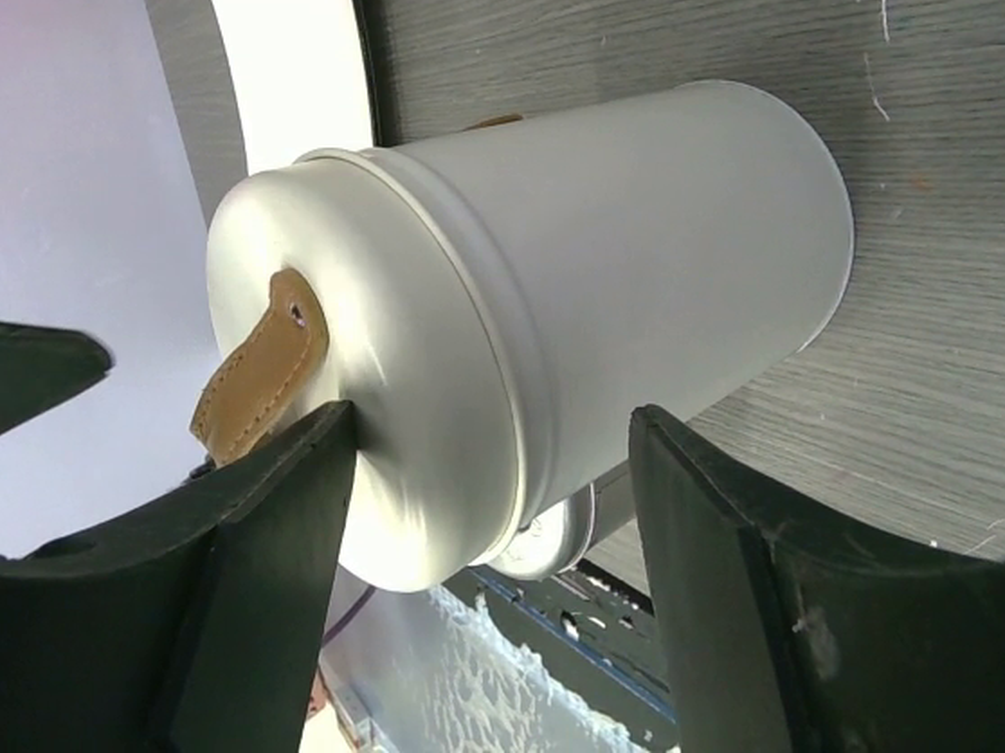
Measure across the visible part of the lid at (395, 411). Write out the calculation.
Real size ≈ 9.9 cm
Opposite edges: (261, 173), (480, 560)
Size in the image = √((480 - 261)² + (560 - 173)²) = 445 px
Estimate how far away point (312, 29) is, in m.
0.420
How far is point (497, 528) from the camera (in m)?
0.154
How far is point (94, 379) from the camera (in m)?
0.184
